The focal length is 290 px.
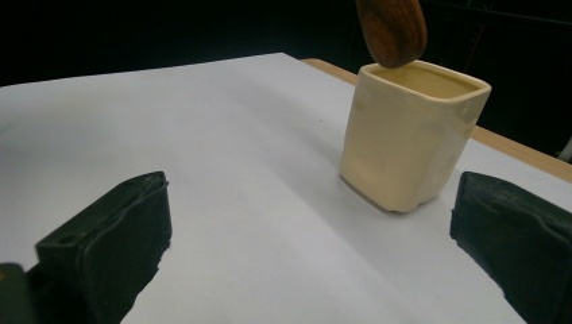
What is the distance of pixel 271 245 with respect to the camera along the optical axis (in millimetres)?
223

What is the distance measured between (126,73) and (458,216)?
0.54m

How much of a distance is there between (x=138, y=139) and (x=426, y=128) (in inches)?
11.59

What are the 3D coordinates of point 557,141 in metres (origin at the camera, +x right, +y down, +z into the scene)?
(1.313, -0.100, 1.405)

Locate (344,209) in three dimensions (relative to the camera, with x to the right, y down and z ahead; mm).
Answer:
(52, 43, 259)

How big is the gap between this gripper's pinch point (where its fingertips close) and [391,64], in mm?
101

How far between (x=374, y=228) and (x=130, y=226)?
0.21m

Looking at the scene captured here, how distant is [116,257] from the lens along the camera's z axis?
0.209 ft

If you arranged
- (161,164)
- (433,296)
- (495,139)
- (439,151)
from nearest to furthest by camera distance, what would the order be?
(433,296) < (439,151) < (161,164) < (495,139)

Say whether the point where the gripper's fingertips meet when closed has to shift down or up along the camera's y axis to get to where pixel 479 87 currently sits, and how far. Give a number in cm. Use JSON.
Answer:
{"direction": "up", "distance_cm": 6.5}

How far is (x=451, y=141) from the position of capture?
0.22 m

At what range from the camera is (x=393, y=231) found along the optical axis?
0.789ft

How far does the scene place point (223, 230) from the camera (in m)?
0.23

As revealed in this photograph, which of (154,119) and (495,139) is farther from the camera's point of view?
(495,139)

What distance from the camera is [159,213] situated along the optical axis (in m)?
0.08

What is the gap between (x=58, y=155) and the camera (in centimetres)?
29.6

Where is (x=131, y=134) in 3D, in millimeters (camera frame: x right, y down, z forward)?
(-179, -32, 339)

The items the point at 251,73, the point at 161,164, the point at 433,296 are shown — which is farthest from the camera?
the point at 251,73

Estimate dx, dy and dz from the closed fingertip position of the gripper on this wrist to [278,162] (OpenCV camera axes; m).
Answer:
(-0.016, -0.006, 0.201)

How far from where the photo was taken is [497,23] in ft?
3.15

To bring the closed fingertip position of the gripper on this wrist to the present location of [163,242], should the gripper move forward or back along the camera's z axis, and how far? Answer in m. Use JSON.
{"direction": "back", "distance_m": 0.029}

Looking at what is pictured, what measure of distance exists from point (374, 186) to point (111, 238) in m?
0.22

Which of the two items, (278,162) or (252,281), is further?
(278,162)

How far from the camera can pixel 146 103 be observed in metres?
0.41

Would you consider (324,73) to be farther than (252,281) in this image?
Yes

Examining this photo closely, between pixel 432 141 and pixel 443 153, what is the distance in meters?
0.02

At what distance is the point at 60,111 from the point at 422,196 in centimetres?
43.2
